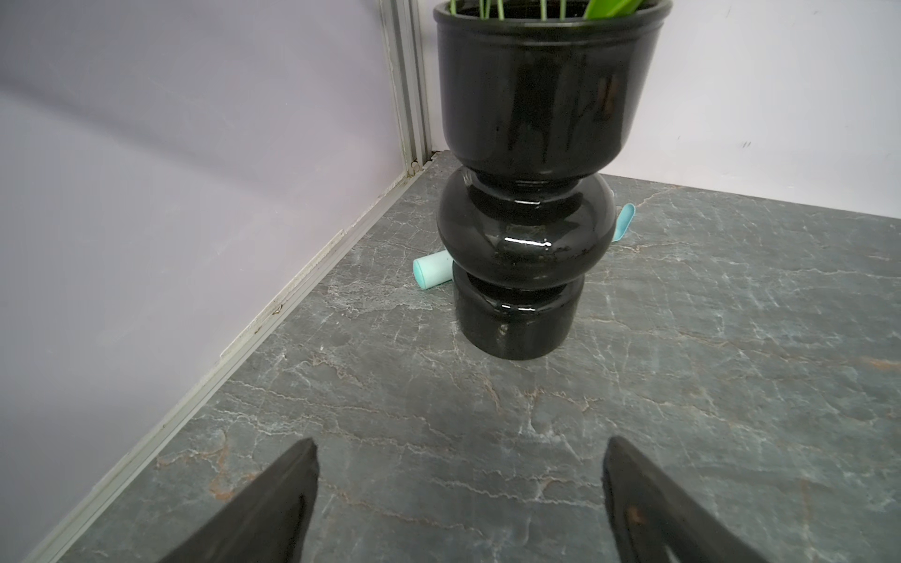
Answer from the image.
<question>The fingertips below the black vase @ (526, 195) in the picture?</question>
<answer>yes</answer>
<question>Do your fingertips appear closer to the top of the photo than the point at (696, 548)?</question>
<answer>yes</answer>
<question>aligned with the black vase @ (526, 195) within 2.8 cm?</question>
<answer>no</answer>
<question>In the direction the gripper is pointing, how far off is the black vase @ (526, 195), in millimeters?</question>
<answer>97 mm</answer>
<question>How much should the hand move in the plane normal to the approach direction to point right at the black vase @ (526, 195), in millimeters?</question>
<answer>36 mm to the right; 51 mm up</answer>
